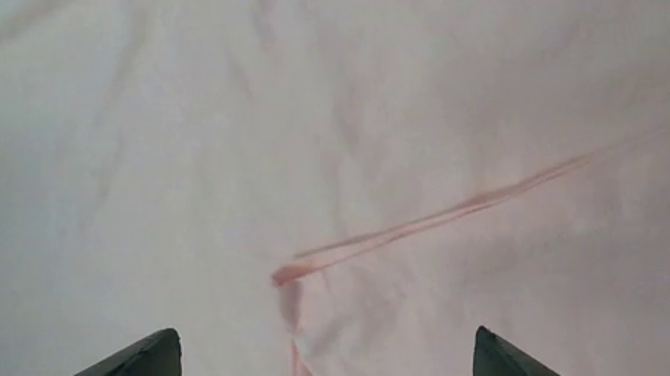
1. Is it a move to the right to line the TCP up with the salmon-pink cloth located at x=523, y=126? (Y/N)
Y
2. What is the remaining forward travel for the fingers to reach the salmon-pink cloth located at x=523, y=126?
around 110 mm
